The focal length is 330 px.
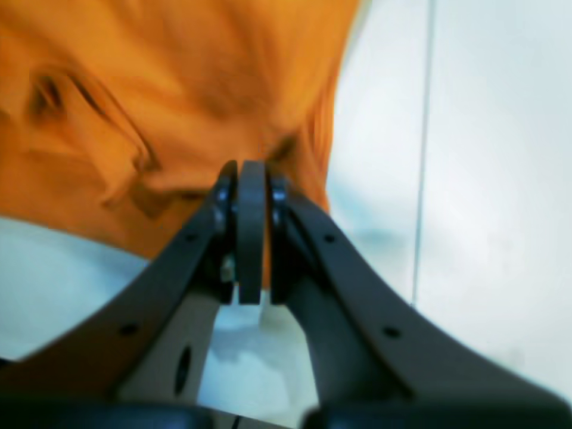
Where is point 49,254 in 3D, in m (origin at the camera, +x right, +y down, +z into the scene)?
(-0.170, 0.028, 0.220)

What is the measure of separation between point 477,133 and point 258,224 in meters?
0.12

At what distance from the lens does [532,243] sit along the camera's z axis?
15.6cm

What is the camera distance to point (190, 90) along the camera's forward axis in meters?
0.16

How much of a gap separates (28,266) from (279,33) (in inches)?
9.35

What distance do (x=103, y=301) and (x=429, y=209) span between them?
8.23 inches

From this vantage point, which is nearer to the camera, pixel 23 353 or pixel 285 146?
pixel 285 146

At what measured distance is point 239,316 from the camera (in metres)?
0.19

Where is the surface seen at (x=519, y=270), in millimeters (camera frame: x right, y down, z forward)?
(107, 26, 159)

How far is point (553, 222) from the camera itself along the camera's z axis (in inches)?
6.04

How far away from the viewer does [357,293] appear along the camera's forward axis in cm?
6.8

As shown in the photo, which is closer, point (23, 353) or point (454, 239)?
point (454, 239)

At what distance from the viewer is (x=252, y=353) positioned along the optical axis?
19.6 cm

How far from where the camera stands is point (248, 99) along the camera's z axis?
0.15 meters

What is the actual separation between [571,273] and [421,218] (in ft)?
0.22

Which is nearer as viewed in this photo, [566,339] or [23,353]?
[566,339]

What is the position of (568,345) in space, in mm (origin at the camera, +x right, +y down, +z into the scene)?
(130, 60, 160)

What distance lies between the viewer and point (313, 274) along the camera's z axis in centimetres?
7.8

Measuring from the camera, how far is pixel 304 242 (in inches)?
3.40

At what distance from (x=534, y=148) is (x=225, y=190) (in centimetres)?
13.8
